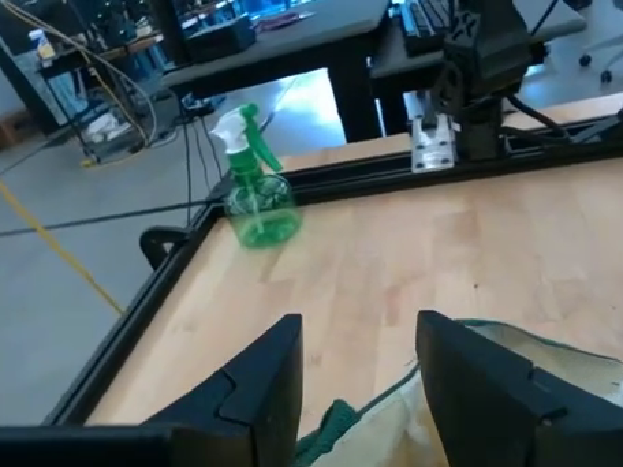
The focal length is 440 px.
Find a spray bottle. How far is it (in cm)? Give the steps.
Location: (261, 205)
Edges: (224, 115), (275, 243)
Span in the image = √((275 − 224)² + (243 − 115)²) = 138 px
Real span ≈ 16.0 cm
Distance = focal length × real span ÷ span in the image = 440 × 16.0 ÷ 138 = 51.0 cm
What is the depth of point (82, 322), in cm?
215.3
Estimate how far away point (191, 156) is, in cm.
380.2
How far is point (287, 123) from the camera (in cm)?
354.6
